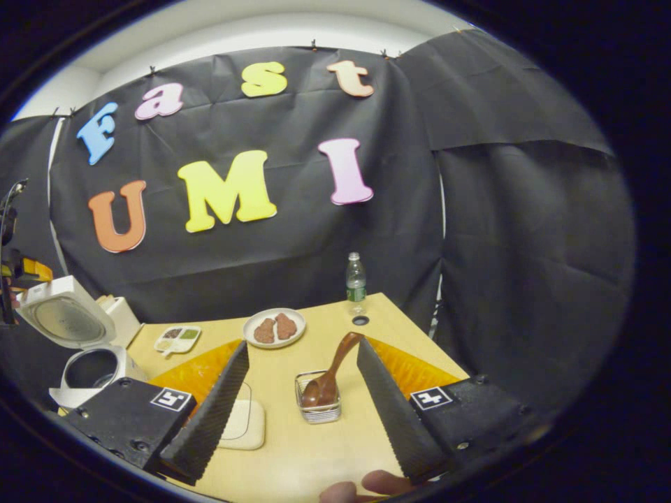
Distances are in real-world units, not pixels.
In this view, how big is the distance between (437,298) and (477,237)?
1.408 ft

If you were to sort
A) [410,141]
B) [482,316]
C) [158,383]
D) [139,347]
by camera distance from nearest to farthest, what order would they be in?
[158,383] < [139,347] < [482,316] < [410,141]

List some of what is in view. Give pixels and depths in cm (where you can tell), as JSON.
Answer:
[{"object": "water bottle", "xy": [355, 283]}, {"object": "wooden table", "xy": [306, 448]}, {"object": "wooden spoon", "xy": [330, 374], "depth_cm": 33.9}, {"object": "wire chopstick holder", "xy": [319, 402]}]

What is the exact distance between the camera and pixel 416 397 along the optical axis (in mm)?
70

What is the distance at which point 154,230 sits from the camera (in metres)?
0.651

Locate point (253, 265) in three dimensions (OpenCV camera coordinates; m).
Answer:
(-0.302, 0.060, 0.788)

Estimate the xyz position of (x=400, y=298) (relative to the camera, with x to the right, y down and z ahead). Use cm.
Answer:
(31.1, 24.4, 99.8)

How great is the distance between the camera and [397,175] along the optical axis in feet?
2.933

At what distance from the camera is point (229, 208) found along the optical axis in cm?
74.8

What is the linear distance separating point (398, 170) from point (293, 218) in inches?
20.00

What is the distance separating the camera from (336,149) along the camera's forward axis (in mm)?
808

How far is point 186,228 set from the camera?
0.704m

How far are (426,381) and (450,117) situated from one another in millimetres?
1106

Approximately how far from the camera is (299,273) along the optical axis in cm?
84.1

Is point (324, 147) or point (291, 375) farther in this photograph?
point (324, 147)

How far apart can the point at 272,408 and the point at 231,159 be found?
901 mm

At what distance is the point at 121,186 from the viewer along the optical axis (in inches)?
21.71

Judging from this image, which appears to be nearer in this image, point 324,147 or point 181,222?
point 181,222
